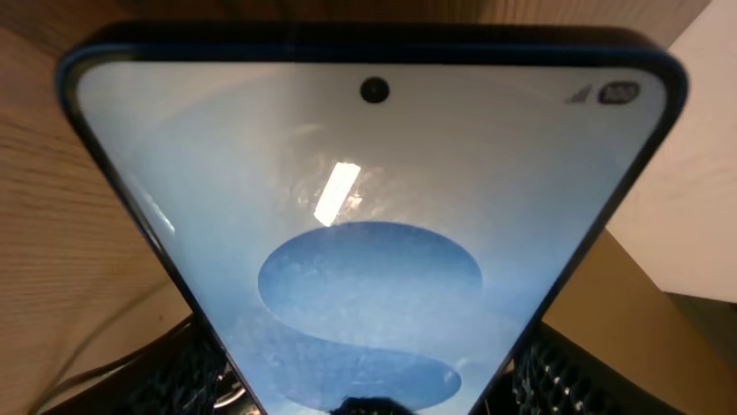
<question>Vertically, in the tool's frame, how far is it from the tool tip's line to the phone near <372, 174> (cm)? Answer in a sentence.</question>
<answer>You need 5.2cm up.</answer>
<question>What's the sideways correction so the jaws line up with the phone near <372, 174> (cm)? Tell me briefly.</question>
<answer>Just about 0.1cm to the right.</answer>
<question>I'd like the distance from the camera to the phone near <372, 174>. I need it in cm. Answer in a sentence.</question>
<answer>I'd say 5.6cm.</answer>
